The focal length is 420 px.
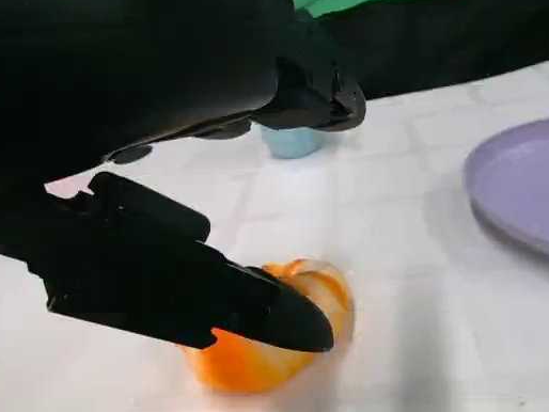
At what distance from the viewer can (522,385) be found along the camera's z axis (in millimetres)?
201

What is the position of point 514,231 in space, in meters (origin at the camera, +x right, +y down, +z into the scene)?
(0.155, 0.016, 0.267)

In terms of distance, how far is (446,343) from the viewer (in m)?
0.233

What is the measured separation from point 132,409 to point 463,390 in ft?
0.603

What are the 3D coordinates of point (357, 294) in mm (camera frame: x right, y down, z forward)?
(56, 60, 284)

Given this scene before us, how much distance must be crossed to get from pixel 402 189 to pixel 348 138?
14.3cm

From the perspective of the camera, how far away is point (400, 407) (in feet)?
0.682

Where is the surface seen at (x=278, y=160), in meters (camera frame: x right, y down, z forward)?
(0.004, -0.053, 0.495)

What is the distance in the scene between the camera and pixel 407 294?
272 millimetres

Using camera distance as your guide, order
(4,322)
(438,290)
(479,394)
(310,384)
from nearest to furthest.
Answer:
(479,394), (310,384), (438,290), (4,322)

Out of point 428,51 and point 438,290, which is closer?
point 438,290

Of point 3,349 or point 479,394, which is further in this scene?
point 3,349

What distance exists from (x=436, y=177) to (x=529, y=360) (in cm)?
20.5

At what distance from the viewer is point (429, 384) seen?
0.702ft

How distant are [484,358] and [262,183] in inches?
11.33

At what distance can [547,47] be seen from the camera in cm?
70.8

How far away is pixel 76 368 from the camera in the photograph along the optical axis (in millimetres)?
285

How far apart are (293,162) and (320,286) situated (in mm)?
270

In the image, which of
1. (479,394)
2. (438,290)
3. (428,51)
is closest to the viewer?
(479,394)

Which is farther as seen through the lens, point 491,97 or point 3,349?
point 491,97

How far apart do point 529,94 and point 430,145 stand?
0.167 meters

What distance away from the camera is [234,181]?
47.4 cm

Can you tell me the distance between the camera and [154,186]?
0.516m
